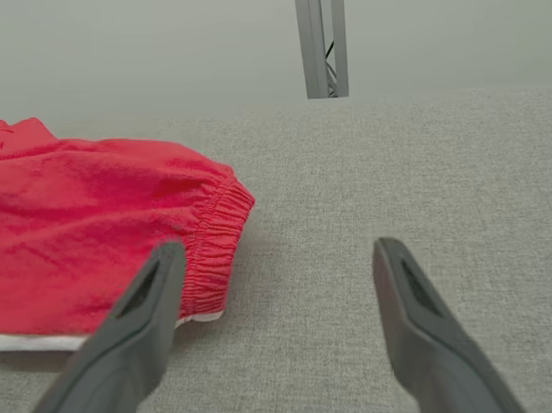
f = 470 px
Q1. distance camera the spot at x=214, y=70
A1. 719 millimeters

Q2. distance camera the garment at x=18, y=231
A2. 229 millimeters

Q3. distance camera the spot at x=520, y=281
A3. 205 millimeters

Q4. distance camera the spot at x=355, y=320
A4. 200 millimeters

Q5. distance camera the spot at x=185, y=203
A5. 205 millimeters

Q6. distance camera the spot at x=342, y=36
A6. 678 millimeters

